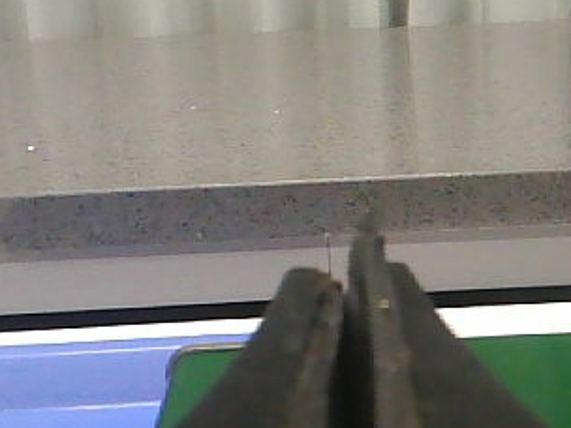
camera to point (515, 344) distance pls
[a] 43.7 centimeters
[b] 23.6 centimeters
a
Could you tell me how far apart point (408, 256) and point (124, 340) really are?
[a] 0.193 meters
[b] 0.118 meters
a
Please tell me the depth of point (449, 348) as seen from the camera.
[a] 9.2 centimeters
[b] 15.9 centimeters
a
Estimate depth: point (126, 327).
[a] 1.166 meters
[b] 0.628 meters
b
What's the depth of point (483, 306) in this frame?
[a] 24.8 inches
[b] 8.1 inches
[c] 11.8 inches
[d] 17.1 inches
a
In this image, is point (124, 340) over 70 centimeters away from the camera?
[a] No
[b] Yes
a
